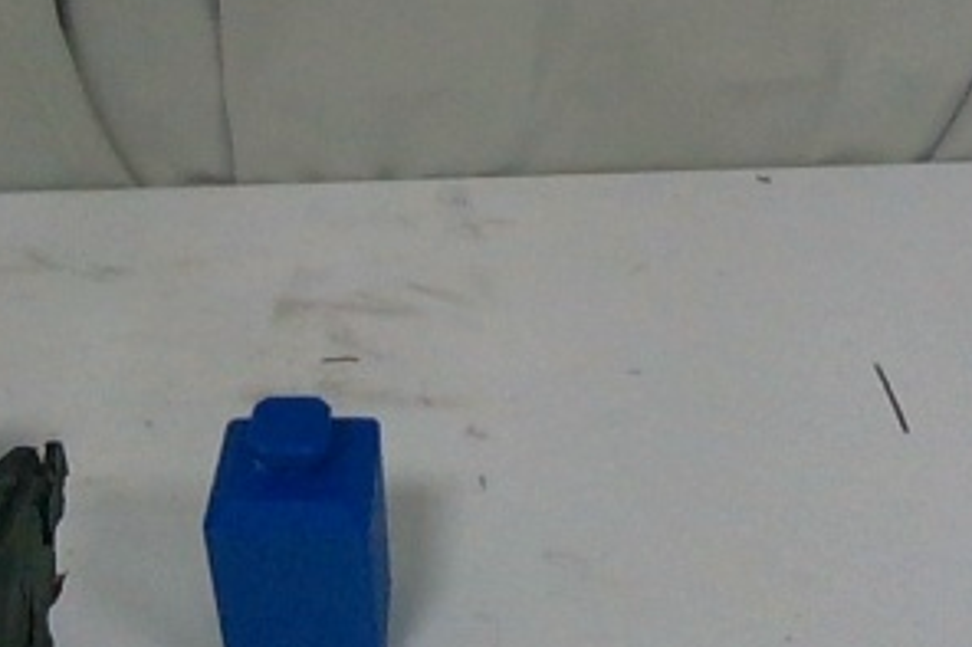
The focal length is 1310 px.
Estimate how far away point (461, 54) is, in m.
0.58
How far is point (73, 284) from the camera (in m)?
0.57
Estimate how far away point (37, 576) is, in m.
0.10
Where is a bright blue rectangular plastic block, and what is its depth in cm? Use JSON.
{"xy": [293, 520], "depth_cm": 35.0}
